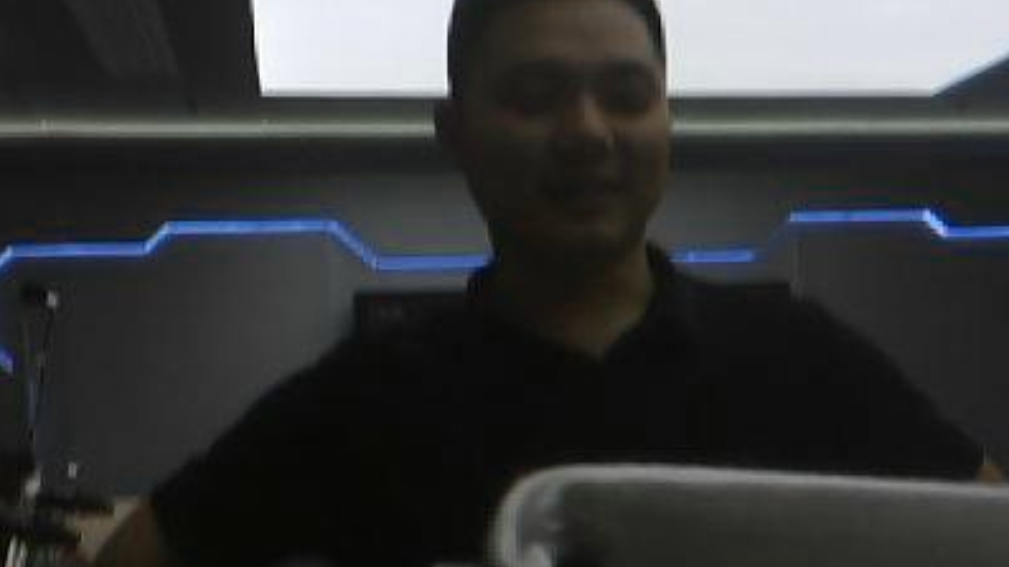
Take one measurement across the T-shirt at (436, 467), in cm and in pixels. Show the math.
Actual span ≈ 50.8 cm
Edges: (174, 553), (853, 332)
Apparent span = √((853 − 174)² + (553 − 332)²) = 714 px
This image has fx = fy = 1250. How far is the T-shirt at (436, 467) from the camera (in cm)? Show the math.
Depth = focal length × actual span ÷ apparent span = 1250 × 50.8 ÷ 714 = 88.9 cm
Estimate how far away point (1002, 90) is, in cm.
427.3
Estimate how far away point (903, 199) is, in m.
4.33
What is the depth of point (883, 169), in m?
4.35
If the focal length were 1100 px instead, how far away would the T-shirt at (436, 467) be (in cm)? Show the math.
Depth = focal length × actual span ÷ apparent span = 1100 × 50.8 ÷ 714 = 78.3 cm
